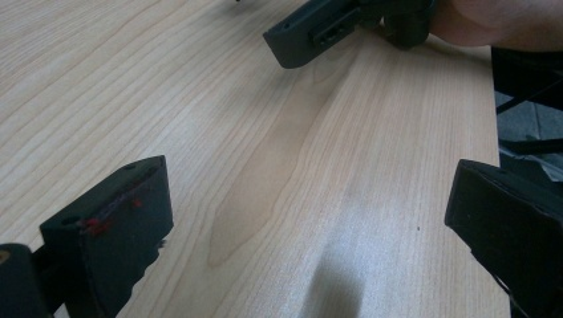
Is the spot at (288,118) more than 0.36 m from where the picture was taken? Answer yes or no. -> No
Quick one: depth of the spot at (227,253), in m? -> ~0.118 m
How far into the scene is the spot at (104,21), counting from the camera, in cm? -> ~18.4 cm
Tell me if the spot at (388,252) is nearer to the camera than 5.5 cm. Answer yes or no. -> No
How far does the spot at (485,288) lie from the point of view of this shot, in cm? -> ~13.3 cm
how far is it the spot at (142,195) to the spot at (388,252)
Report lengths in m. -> ~0.110 m
